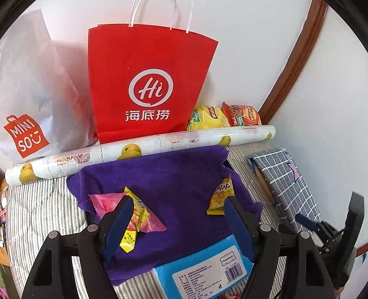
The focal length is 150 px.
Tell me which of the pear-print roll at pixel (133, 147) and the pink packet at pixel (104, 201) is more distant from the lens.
pear-print roll
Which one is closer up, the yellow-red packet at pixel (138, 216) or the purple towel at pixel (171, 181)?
yellow-red packet
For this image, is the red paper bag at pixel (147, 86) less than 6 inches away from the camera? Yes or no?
No.
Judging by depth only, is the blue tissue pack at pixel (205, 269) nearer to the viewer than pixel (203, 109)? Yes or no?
Yes.
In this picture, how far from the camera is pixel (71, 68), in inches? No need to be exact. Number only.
9
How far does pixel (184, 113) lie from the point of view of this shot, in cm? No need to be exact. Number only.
35
